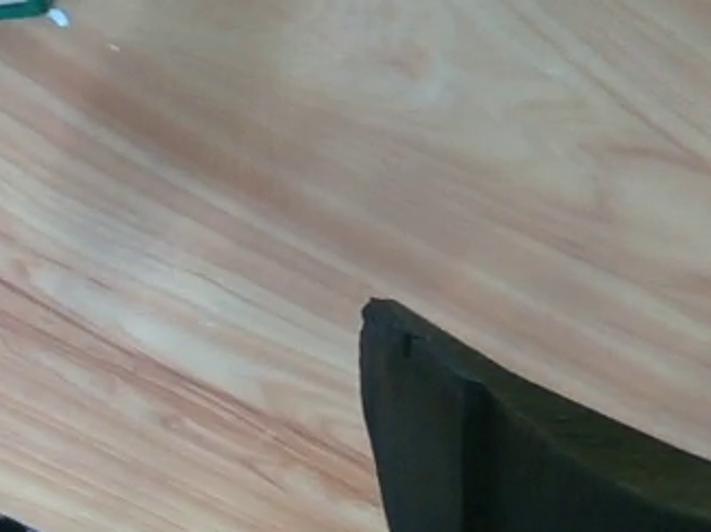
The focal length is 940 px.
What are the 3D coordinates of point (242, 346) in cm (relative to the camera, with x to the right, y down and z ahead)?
(-3.1, 2.2, 25.7)

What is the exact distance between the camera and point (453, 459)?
4.44 inches

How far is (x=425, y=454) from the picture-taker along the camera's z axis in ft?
0.40

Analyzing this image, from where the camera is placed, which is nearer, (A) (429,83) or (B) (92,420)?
(A) (429,83)

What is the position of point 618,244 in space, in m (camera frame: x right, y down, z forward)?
(0.066, -0.006, 0.266)

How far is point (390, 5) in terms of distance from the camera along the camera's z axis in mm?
226

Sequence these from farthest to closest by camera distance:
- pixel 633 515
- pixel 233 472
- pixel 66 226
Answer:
1. pixel 233 472
2. pixel 66 226
3. pixel 633 515

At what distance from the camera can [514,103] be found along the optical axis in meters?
0.24

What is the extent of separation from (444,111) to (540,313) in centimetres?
6.5

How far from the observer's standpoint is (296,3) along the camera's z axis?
0.22 metres

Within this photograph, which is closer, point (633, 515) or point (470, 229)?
point (633, 515)

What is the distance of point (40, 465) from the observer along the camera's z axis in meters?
0.26

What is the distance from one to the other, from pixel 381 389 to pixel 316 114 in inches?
4.24

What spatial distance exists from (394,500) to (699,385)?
0.579 ft

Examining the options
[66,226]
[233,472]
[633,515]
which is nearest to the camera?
[633,515]

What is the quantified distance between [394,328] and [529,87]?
0.12 metres

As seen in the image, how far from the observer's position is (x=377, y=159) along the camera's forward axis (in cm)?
24.2

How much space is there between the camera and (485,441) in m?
0.10

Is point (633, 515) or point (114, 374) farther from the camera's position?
point (114, 374)

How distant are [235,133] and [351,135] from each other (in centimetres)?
2.9

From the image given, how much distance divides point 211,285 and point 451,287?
2.51 inches

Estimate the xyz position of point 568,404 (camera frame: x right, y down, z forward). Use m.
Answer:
(0.022, 0.015, 0.109)

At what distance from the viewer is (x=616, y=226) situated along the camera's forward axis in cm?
26.4
